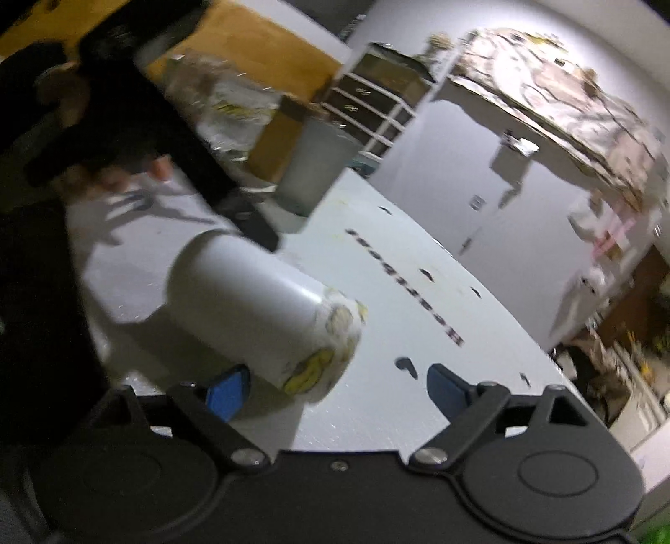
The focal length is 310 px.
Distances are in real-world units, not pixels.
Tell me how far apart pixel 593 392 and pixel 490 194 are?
0.948 metres

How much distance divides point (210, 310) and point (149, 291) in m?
0.084

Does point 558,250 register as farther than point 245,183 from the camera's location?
Yes

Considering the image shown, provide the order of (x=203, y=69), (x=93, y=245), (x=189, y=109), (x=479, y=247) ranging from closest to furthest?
1. (x=93, y=245)
2. (x=203, y=69)
3. (x=189, y=109)
4. (x=479, y=247)

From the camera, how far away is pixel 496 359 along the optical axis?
0.405 m

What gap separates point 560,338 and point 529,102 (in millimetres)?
973

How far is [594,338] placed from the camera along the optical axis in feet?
3.032

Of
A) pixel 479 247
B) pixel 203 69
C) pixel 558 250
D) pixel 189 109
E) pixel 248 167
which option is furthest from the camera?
pixel 479 247

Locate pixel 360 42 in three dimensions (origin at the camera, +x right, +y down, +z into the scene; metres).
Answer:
(0.099, -1.338, 1.284)

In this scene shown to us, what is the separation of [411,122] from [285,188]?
45.82 inches

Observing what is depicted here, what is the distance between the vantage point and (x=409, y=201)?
133.6 cm

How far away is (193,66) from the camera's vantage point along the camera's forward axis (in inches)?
10.45

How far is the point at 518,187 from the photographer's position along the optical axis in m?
1.061

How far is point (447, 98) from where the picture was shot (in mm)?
1139

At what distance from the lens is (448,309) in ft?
1.422

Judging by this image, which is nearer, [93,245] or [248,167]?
[93,245]

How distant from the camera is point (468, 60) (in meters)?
0.987

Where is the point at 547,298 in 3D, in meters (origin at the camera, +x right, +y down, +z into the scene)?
(0.823, 0.030, 1.057)

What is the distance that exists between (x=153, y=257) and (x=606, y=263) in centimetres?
135.2

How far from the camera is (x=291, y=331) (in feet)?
0.429

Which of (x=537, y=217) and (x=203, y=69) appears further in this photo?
(x=537, y=217)

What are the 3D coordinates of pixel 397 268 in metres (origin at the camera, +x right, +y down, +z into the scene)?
(0.078, -0.031, 0.435)

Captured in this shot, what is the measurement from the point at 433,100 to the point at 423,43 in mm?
346
